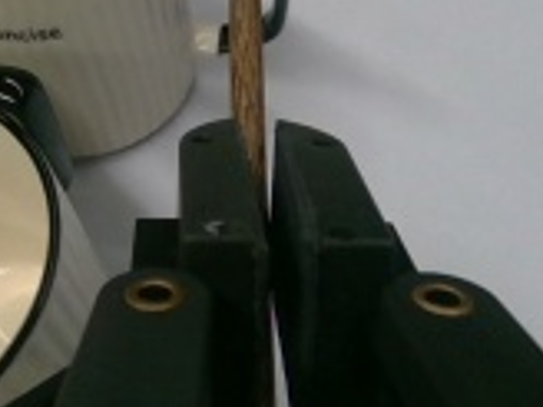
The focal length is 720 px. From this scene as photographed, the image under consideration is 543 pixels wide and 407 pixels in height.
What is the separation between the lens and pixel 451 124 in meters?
0.27

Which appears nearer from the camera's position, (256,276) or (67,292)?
(256,276)

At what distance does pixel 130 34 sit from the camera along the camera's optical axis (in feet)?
0.71

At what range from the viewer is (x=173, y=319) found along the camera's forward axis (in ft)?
0.22

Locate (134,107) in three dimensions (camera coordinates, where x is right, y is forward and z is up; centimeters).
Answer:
(-4.8, 24.7, 3.4)

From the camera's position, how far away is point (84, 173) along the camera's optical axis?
265 millimetres

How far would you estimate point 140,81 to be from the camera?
23.9cm

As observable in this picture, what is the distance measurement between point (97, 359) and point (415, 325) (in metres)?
0.03

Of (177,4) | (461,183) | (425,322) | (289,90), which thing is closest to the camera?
(425,322)

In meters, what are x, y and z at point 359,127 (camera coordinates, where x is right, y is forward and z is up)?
(0.032, 0.274, 0.029)

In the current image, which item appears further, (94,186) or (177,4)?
(94,186)

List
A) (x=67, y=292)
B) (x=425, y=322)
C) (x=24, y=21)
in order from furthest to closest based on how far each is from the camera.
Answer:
(x=24, y=21), (x=67, y=292), (x=425, y=322)

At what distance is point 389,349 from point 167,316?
0.02 metres

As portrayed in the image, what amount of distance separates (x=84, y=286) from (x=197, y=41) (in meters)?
0.13

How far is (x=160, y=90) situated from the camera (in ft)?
0.83

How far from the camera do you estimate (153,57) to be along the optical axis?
9.28 inches

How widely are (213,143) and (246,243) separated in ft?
0.08

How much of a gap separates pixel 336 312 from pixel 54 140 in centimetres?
14.5

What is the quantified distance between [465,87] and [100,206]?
0.14 meters

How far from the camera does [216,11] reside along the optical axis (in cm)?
30.3

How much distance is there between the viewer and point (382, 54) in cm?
29.1

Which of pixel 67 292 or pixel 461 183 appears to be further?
pixel 461 183

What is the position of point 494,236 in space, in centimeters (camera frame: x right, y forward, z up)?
(7.3, 25.0, -1.0)
